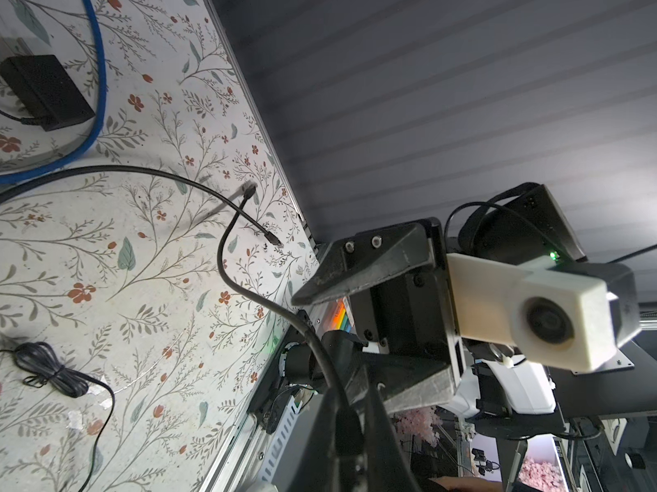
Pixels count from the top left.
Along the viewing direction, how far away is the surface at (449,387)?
15.2cm.
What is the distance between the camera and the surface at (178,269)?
36.1cm.
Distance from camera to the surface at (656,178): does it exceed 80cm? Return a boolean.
False
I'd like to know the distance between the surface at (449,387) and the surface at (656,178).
59.5cm.
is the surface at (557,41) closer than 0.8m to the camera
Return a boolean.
True
